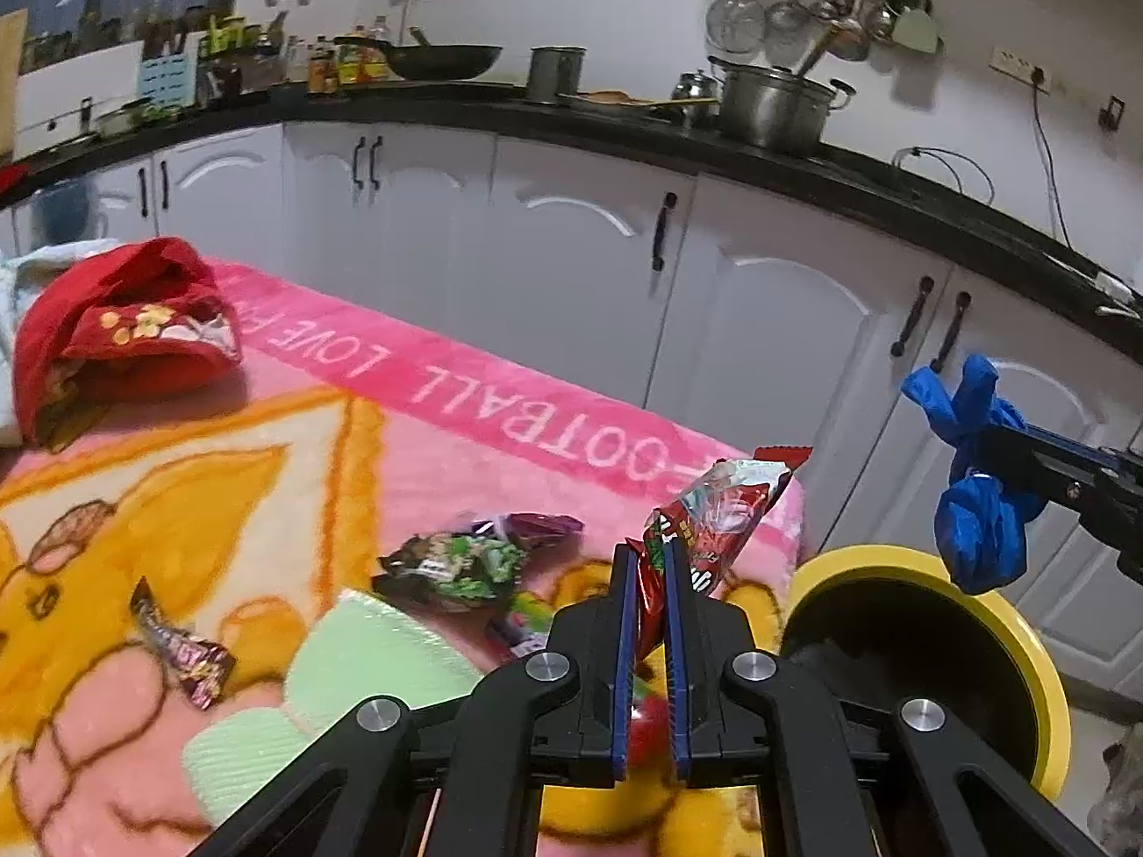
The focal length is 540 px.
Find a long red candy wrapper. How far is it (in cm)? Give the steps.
Location: (714, 516)
Endpoints: (671, 502), (732, 563)
Size in the image = sqrt((732 - 671)^2 + (563 - 502)^2) = 86 px
Real size: about 2.4 cm
Depth = focal length * real size / size in the image = 540 * 2.4 / 86 = 15.1 cm
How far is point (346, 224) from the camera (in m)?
1.128
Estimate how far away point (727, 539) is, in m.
0.144
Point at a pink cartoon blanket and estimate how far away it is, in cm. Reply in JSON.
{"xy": [251, 496], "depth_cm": 26.1}
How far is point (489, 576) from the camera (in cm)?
23.5
